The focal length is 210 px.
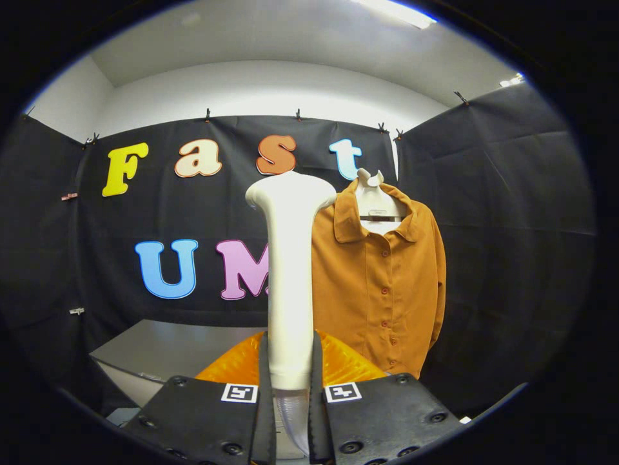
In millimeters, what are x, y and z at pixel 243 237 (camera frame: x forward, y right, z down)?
(904, -292, 23)

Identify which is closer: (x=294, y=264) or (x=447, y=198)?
(x=294, y=264)

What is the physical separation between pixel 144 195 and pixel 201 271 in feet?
1.667

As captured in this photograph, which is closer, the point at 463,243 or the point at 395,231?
the point at 395,231

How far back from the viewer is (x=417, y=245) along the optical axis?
487 mm

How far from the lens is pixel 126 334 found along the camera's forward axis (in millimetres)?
350

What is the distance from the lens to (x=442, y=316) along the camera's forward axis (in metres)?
0.514

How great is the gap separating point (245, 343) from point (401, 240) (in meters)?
0.453

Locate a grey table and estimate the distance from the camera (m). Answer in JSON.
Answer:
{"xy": [165, 349], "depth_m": 0.348}

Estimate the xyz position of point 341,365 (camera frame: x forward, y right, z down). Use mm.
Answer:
(84, 18, 75)

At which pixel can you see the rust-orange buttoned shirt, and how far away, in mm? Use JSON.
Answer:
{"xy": [384, 284], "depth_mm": 455}

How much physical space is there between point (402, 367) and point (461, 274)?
56.1cm

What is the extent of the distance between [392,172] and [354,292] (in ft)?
3.413

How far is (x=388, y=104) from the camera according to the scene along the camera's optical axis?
127.5cm

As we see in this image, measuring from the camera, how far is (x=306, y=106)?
1.071 m

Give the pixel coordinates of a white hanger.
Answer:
(370, 179)

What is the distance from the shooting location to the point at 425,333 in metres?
0.455

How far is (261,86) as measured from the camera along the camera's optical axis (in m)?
0.996

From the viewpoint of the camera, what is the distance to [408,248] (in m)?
0.480

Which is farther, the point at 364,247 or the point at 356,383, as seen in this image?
the point at 364,247
